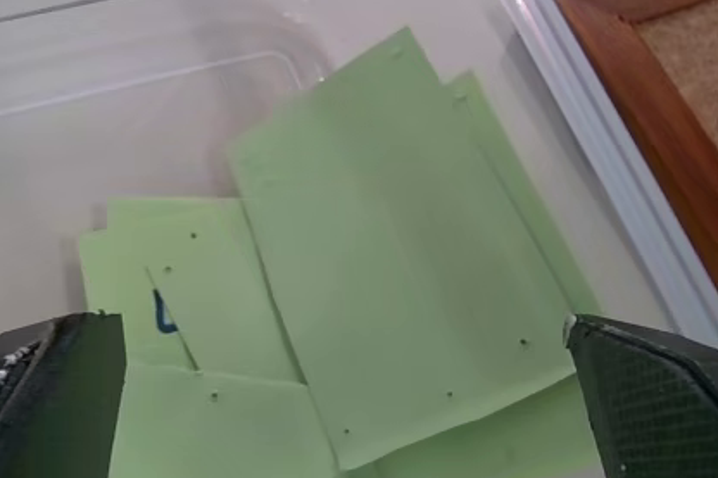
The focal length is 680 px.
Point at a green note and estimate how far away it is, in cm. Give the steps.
Position in the image: (423, 308)
Opposite edges: (330, 78), (468, 422)
Size in the image = √((468 − 330)² + (422 − 78)²) = 371 px
Physical size ≈ 8.4 cm
Depth = focal length × physical size / size in the image = 680 × 8.4 / 371 = 15.4 cm
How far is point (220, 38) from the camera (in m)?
0.176
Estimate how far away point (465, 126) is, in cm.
14.6
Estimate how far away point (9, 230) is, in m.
0.155
